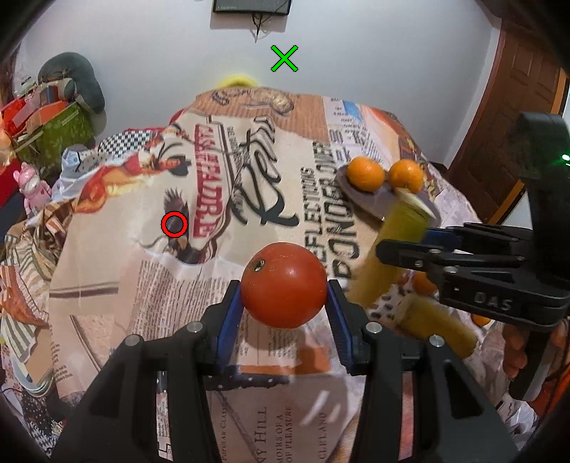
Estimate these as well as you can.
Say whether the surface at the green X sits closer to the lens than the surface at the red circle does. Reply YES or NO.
NO
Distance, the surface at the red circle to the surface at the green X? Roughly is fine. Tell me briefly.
I get 126 centimeters.
